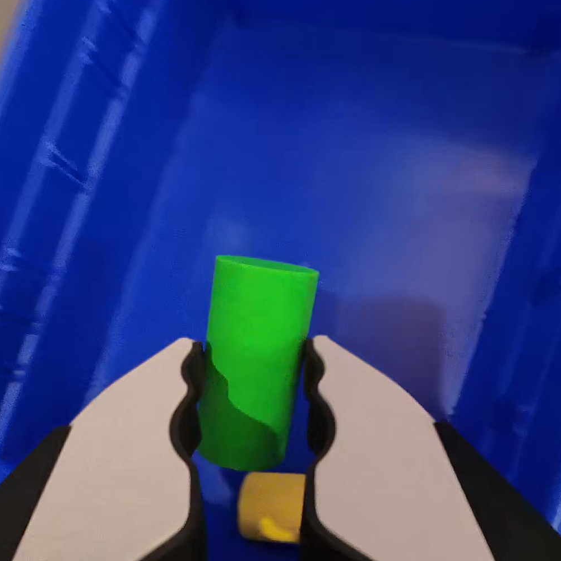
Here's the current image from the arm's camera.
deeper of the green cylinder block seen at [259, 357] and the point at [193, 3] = The point at [193, 3]
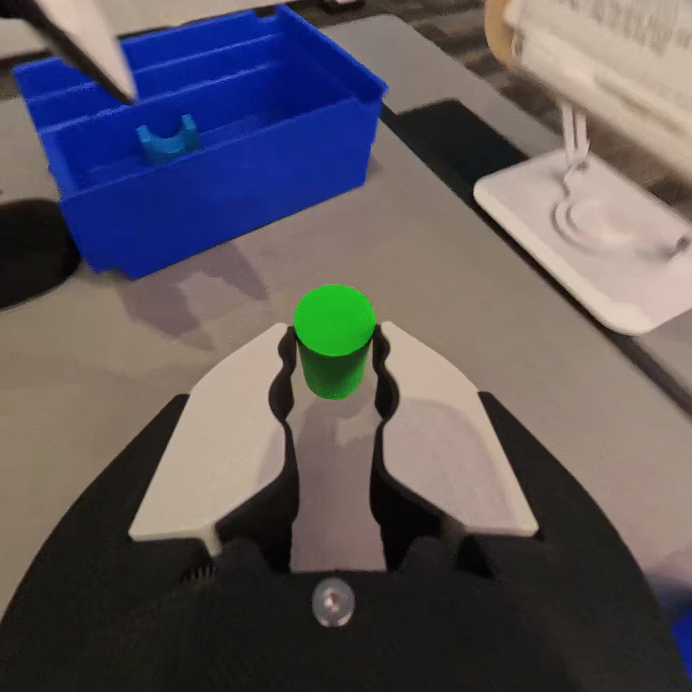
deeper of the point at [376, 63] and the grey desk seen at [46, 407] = The point at [376, 63]
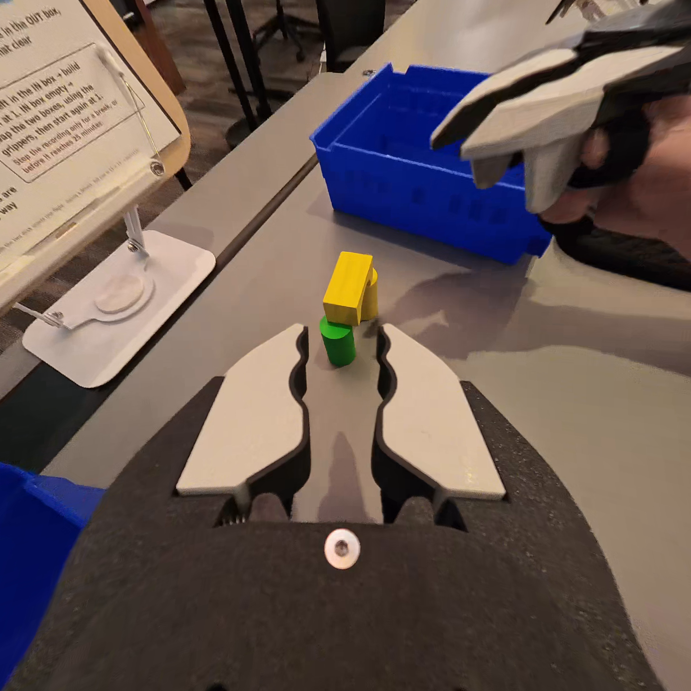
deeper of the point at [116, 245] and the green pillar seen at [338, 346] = The point at [116, 245]
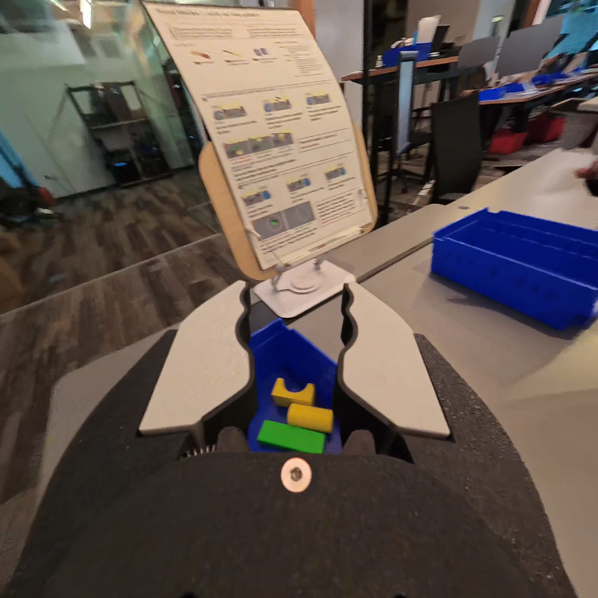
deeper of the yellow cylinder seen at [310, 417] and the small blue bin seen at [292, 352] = The small blue bin
